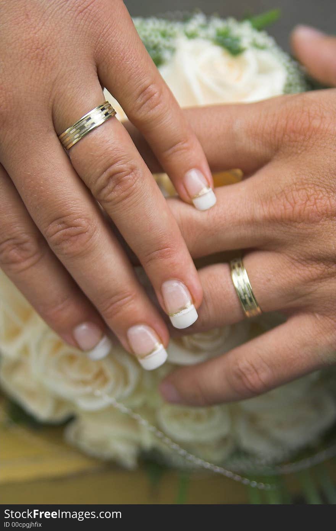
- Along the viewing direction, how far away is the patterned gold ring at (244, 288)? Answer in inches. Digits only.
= 10.0
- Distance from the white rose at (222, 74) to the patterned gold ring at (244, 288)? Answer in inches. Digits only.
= 3.5
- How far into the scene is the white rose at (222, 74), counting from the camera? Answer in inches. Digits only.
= 11.2
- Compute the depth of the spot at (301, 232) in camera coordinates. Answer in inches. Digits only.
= 9.8
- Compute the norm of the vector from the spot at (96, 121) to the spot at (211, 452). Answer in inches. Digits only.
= 5.9
